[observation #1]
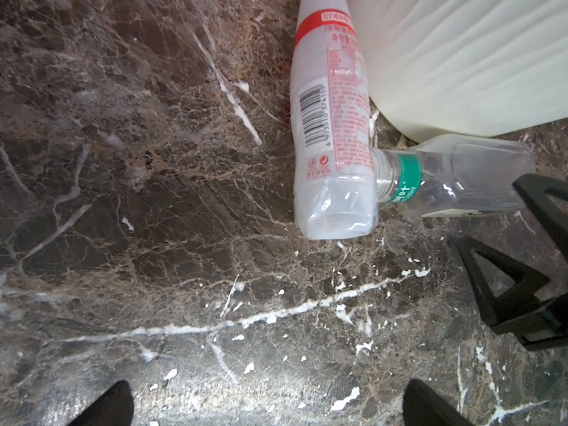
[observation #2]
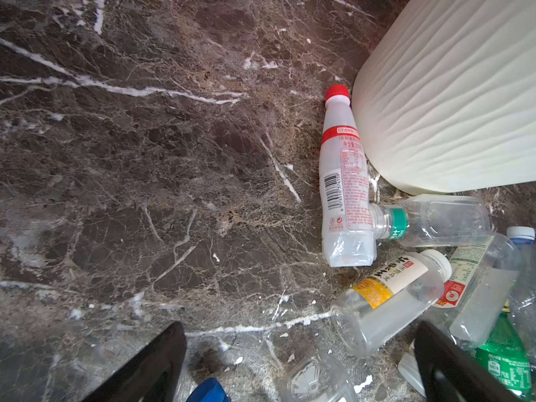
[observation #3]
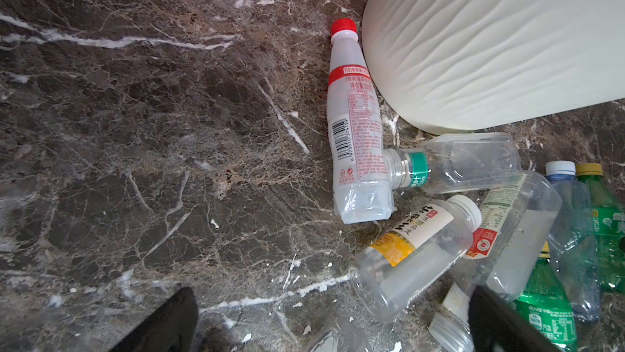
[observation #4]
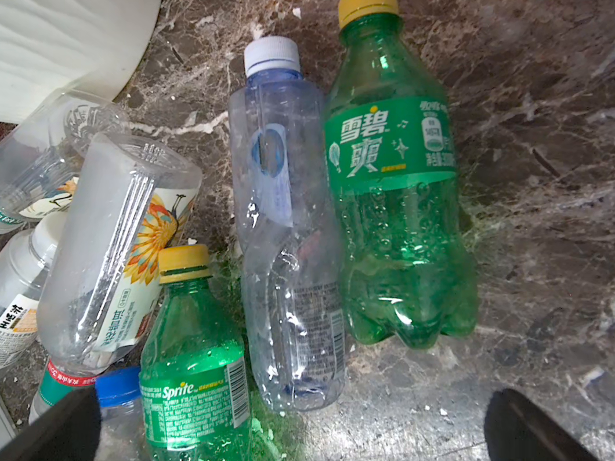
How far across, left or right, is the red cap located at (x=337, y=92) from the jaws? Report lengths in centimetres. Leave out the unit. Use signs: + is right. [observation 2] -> +4.7
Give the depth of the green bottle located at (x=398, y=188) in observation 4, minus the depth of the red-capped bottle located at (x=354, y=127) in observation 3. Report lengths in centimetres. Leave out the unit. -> -9.1
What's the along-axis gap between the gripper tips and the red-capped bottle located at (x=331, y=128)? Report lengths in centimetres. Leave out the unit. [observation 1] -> 12.0
